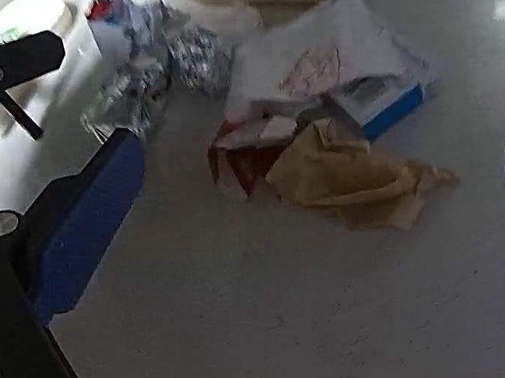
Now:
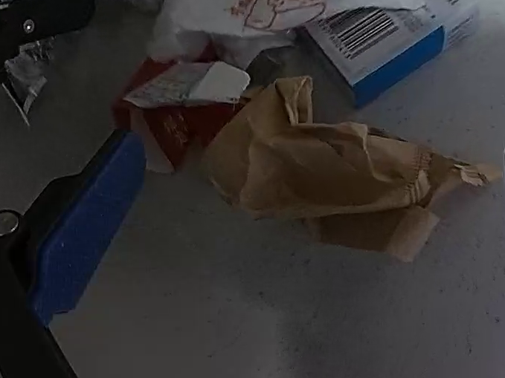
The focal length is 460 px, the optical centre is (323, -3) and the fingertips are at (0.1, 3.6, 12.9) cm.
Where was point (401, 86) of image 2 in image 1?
[395, 125]
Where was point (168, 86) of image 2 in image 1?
[242, 135]
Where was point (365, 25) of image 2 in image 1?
[368, 88]
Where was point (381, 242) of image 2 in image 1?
[385, 216]
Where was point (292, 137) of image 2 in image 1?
[325, 151]
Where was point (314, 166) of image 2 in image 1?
[339, 169]
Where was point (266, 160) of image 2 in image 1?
[310, 168]
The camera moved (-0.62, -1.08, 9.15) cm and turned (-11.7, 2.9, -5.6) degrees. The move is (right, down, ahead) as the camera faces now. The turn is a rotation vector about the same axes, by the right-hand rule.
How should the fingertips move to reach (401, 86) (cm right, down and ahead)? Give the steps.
Same point in image 1: (395, 125)
Lens distortion: too large to triangulate
Depth by eye ≈ 18.0 cm
Right of the camera ≈ 3.2 cm
Down from the camera ≈ 3.6 cm
From the fingertips = (right, down, depth) − fingertips = (3.2, 3.6, 18.0) − (0.1, 3.6, 12.9) = (3.1, 0.0, 5.1) cm
Between the fingers? no
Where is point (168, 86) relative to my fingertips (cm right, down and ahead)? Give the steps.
Same point in image 1: (242, 135)
Lens distortion: small
With the camera's turn undone = (242, 135) rotated by (11.7, -2.9, 5.6) degrees = (213, 29)
Shift in y = 29 − 86 = -57 px
Pixels from centre = 29 − (-3) = 32 px
Depth = (focal length × move down − pixels from centre × move ahead) ÷ shift = (460 × (-1.08) − 32 × 9.15) ÷ (-57) = (-496.8 − 292.8) ÷ (-57) = -789.6 ÷ (-57) = 13.9 cm
Right of the camera ≈ -4.9 cm
Down from the camera ≈ 2.9 cm
From the fingertips = (right, down, depth) − fingertips = (-4.9, 2.9, 13.9) − (0.1, 3.6, 12.9) = (-5.0, -0.7, 1.0) cm
Between the fingers? no
